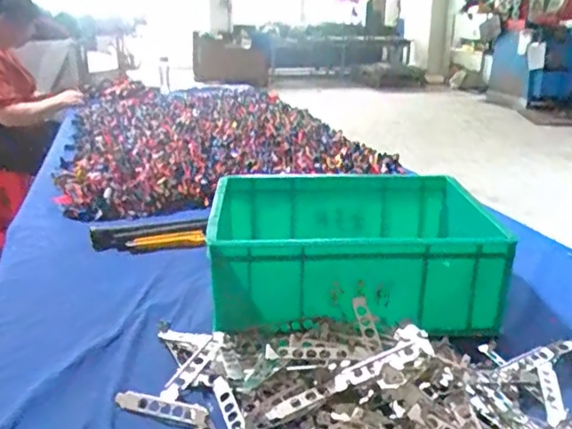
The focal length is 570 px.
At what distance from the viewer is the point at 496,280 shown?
766 mm

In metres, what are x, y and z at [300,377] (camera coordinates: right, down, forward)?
(0.016, 0.186, 0.653)

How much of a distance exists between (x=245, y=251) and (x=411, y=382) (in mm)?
258

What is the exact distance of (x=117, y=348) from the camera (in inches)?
30.10

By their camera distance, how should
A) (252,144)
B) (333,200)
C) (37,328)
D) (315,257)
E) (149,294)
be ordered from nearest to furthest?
(315,257), (37,328), (149,294), (333,200), (252,144)

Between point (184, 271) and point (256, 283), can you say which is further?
point (184, 271)

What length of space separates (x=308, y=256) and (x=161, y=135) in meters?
1.234

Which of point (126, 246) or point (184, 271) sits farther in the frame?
point (126, 246)

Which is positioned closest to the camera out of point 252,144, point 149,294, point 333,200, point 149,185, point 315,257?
point 315,257

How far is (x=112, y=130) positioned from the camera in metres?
1.914

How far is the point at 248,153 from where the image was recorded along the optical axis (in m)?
1.698

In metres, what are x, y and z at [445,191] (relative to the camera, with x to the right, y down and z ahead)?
(0.281, -0.040, 1.005)

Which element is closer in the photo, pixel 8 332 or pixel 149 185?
pixel 8 332

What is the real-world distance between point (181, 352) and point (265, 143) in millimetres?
1151

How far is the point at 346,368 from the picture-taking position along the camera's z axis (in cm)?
64.7

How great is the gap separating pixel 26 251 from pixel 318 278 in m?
0.609

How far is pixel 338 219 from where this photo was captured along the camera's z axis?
1.058 meters

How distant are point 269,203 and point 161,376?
0.373 metres

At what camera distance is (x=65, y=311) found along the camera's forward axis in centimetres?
86.5

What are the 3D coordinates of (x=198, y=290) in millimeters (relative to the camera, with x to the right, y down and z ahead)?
(-141, 123, 930)

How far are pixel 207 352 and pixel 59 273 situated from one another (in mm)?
417

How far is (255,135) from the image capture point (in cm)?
191.4

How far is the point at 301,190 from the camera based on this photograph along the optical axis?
1.007 metres
